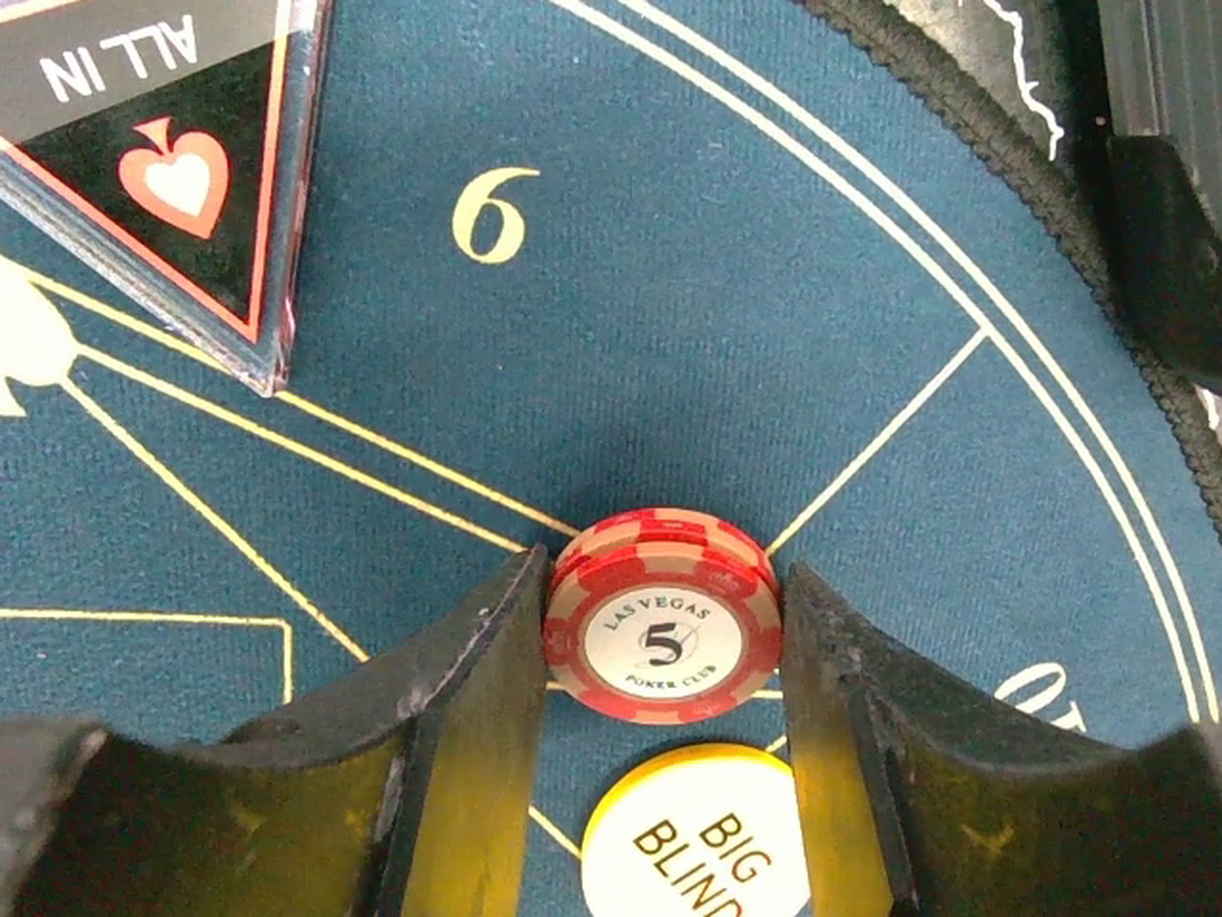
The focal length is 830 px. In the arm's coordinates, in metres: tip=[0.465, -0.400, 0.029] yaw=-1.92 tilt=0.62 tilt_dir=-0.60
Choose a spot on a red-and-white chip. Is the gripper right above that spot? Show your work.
Red-and-white chip: pixel (663, 610)
Going straight down, the gripper lands at: (661, 564)
Offset right in the picture ≈ -0.002 m
Offset up in the picture ≈ -0.002 m
Picture right, in the arm's axes = (cos(yaw), sin(yaw)) = (cos(-1.92), sin(-1.92)) = (-0.342, -0.940)
Picture up, in the arm's axes = (-sin(yaw), cos(yaw)) = (0.940, -0.342)
Move = offset right × picture right + offset up × picture up = -0.002 × (-0.342, -0.940) + (-0.002) × (0.940, -0.342) = (-0.001, 0.003) m
Goal = tip + move = (0.465, -0.400) + (-0.001, 0.003) = (0.464, -0.397) m
Distance to move = √((-0.001)² + 0.003²) = 0.003 m
Lined up (within 0.02 m)? 0.003 < 0.02, so yes
